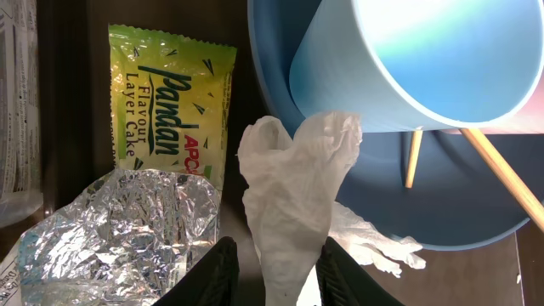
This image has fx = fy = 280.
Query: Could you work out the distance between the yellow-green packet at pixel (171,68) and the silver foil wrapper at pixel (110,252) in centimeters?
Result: ~8.8 centimetres
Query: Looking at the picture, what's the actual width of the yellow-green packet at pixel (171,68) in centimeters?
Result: About 5.2 centimetres.
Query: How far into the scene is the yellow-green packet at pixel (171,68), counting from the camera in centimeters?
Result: Estimated at 12.9 centimetres.
